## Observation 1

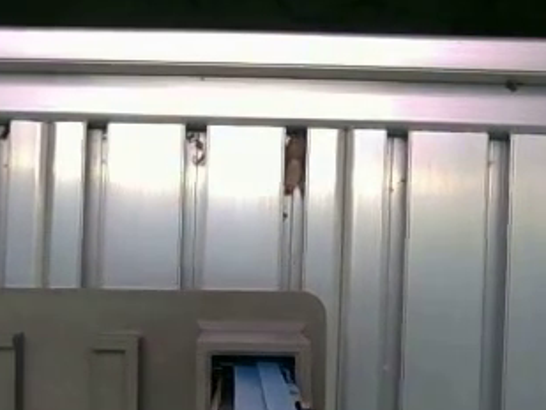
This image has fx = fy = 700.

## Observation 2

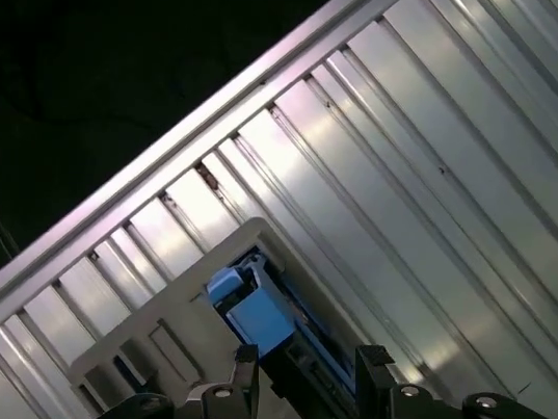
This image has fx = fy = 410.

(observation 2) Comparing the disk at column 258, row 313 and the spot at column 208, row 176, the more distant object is the spot at column 208, row 176.
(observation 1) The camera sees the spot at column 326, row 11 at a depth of 112.4 centimetres.
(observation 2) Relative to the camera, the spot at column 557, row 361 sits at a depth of 33.9 centimetres.
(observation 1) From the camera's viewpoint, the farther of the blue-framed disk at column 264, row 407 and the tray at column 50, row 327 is the tray.
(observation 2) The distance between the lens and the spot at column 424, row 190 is 34.6 centimetres.
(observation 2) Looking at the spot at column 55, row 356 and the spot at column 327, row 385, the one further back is the spot at column 55, row 356.
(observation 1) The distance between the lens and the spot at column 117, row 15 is 111.4 centimetres.
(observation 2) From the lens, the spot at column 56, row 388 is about 35.2 centimetres away.
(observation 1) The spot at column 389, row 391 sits 27.7 centimetres from the camera.
